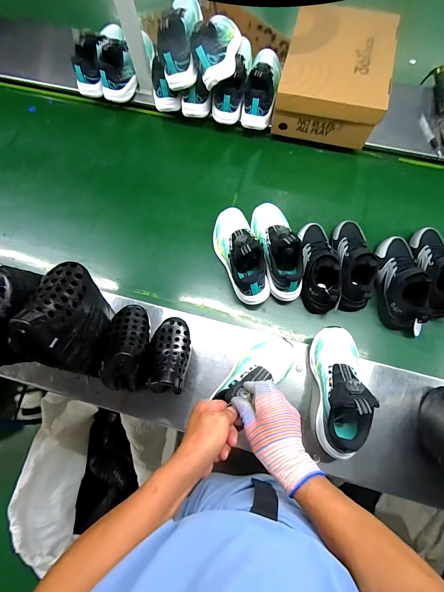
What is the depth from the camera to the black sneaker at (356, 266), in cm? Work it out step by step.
Opposite edges: (350, 220), (360, 309)
Actual size parallel to the image plane ≈ 20.4 cm
Apparent size = √((360 − 350)² + (309 − 220)²) = 90 px
Focal length ≈ 280 px
Distance = focal length × actual size ÷ apparent size = 280 × 20.4 ÷ 90 = 63.5 cm
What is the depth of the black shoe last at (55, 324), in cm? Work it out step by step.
Opposite edges: (81, 264), (42, 364)
Actual size parallel to the image plane ≈ 16.3 cm
Apparent size = √((81 − 42)² + (364 − 264)²) = 107 px
Distance = focal length × actual size ÷ apparent size = 280 × 16.3 ÷ 107 = 42.7 cm
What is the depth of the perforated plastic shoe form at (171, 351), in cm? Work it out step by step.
Opposite edges: (170, 317), (164, 392)
Actual size parallel to the image plane ≈ 13.0 cm
Apparent size = √((170 − 164)² + (392 − 317)²) = 75 px
Distance = focal length × actual size ÷ apparent size = 280 × 13.0 ÷ 75 = 48.5 cm
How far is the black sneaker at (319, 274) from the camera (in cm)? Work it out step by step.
Opposite edges: (317, 223), (322, 314)
Actual size parallel to the image plane ≈ 20.7 cm
Apparent size = √((322 − 317)² + (314 − 223)²) = 91 px
Distance = focal length × actual size ÷ apparent size = 280 × 20.7 ÷ 91 = 63.7 cm
